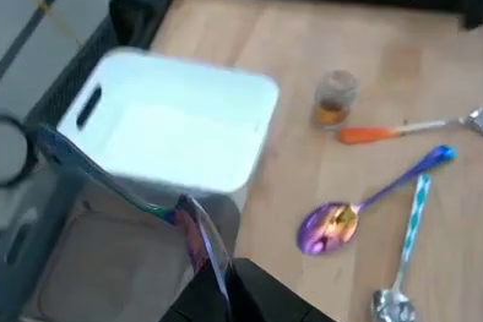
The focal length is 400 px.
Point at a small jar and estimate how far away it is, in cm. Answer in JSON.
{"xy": [337, 87], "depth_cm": 40.7}
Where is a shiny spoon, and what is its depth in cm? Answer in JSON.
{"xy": [326, 230], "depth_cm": 38.3}
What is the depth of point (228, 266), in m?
0.100
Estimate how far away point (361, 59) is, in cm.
49.2
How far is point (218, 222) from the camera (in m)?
0.360
